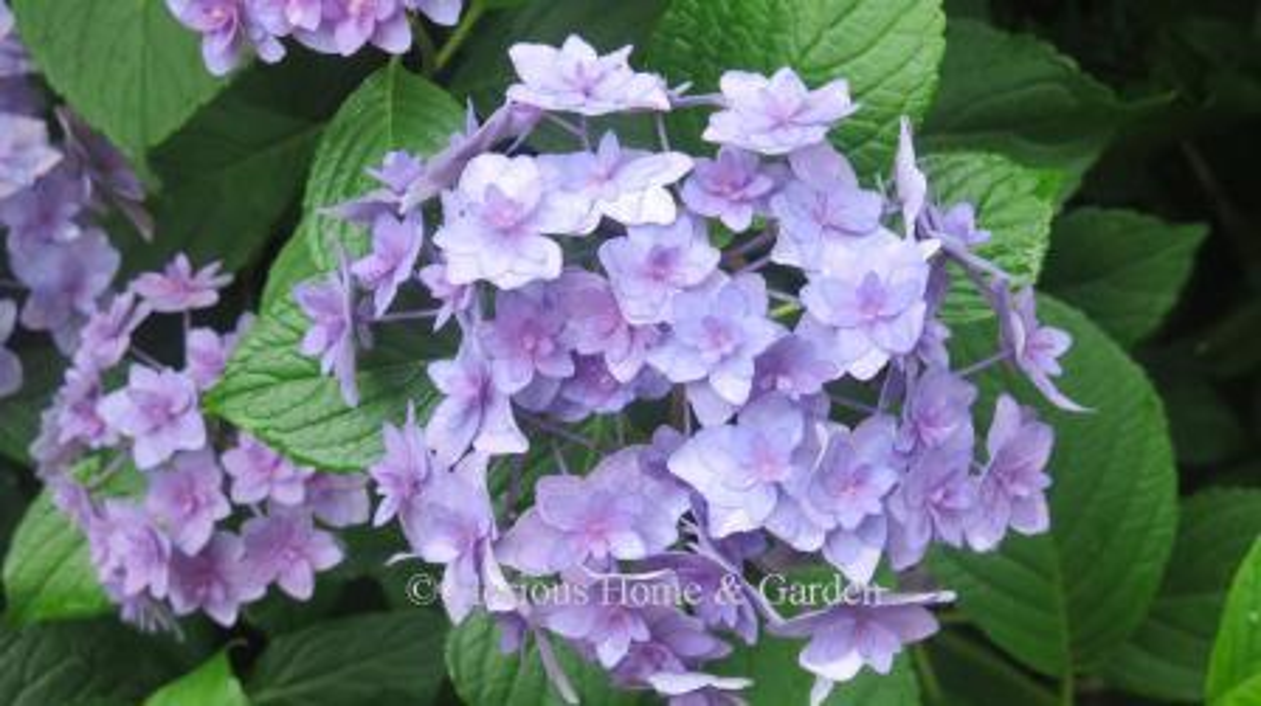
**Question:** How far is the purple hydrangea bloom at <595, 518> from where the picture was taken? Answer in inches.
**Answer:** 27.7

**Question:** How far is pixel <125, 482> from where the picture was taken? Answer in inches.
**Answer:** 34.9

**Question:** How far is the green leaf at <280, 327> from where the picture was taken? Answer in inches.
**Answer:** 30.6

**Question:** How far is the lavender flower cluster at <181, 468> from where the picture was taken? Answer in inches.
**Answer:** 33.9

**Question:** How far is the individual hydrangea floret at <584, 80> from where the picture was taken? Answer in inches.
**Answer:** 28.3

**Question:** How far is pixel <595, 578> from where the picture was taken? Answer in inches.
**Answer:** 27.7

